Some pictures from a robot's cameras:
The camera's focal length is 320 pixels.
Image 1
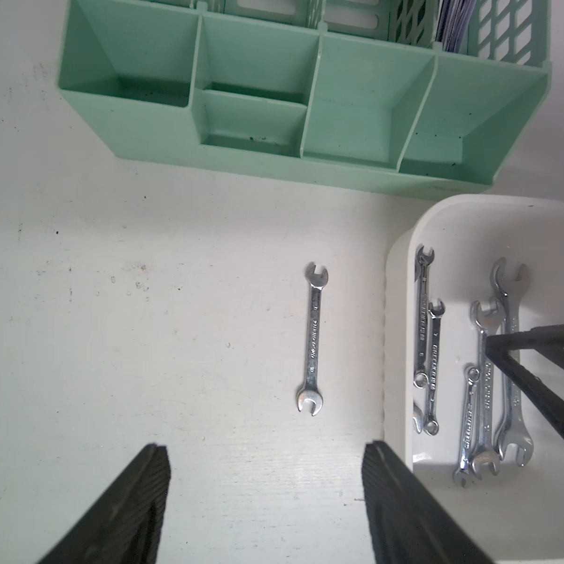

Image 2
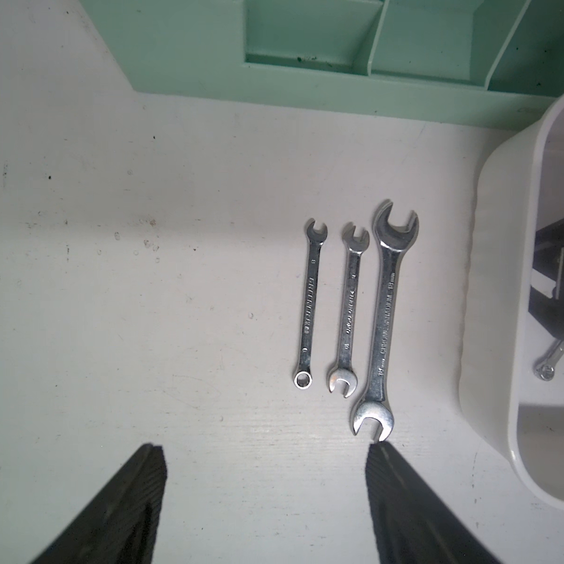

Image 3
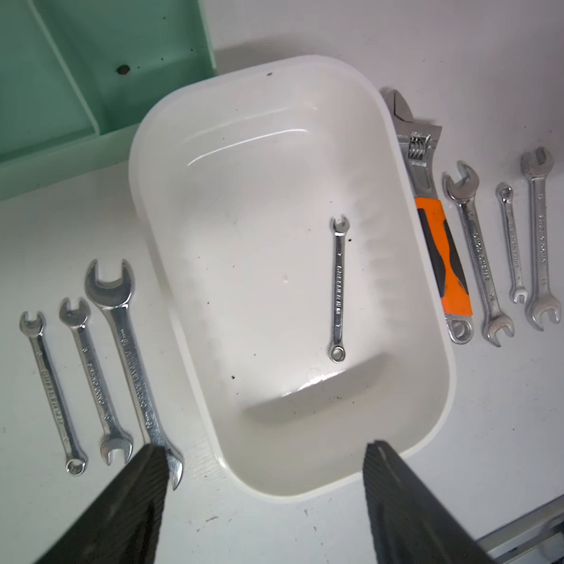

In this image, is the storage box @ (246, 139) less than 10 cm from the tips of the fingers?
No
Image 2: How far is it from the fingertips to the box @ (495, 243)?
Close to 21.0 cm.
